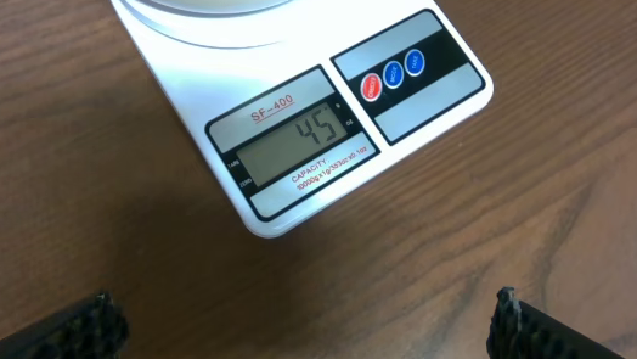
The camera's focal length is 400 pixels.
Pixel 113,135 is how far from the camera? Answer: 8.0 in
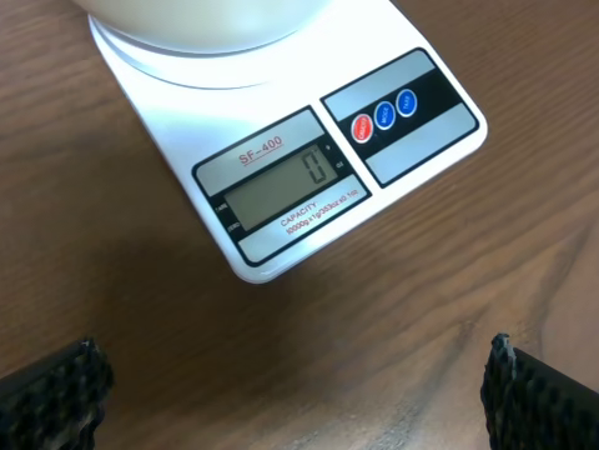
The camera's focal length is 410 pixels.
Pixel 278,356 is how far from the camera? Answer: 7.1 in
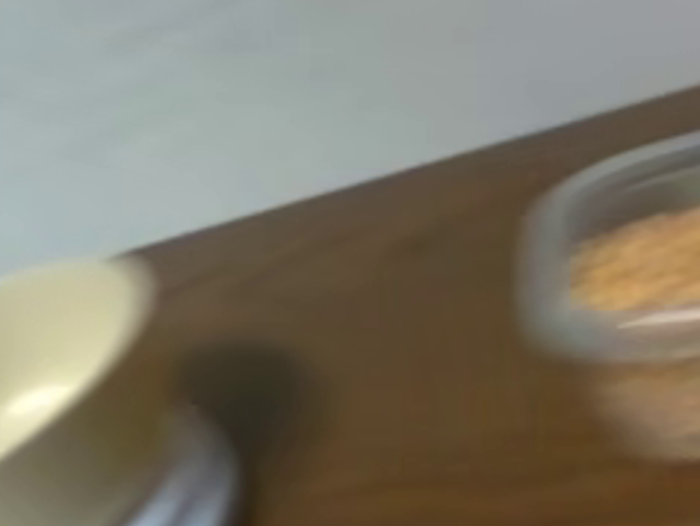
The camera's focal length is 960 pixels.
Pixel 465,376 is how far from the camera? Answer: 16.8 in
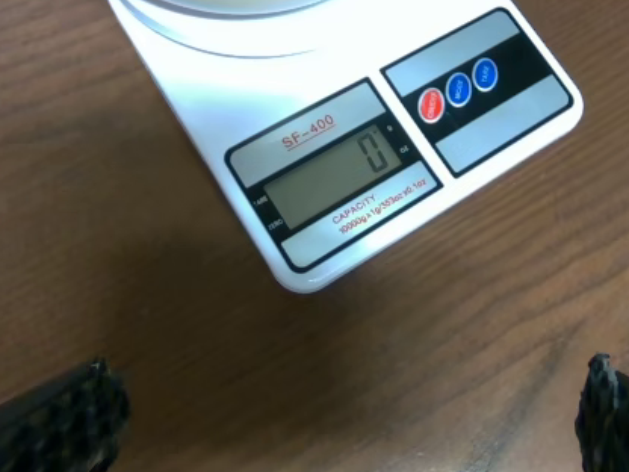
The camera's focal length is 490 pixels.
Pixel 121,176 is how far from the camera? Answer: 8.3 in
